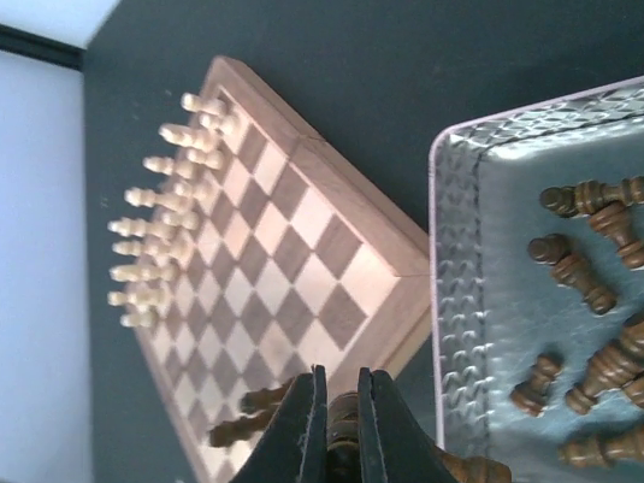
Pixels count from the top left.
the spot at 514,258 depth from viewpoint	9.2 inches
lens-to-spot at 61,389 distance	27.5 inches
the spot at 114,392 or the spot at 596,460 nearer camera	The spot at 596,460
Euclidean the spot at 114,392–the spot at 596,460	21.8 inches
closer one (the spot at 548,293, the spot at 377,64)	The spot at 548,293
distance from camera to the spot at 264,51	15.4 inches
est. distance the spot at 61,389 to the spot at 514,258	27.6 inches
